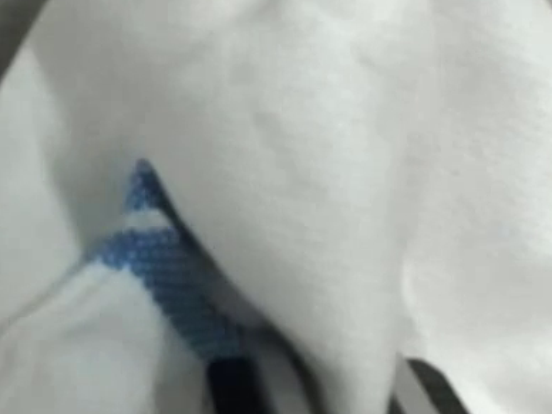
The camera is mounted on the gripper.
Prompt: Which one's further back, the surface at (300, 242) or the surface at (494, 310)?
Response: surface at (494, 310)

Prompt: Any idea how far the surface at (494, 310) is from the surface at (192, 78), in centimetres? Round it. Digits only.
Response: 6

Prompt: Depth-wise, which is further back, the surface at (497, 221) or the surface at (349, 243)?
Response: surface at (497, 221)

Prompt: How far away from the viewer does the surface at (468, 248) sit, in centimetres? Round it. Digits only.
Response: 17

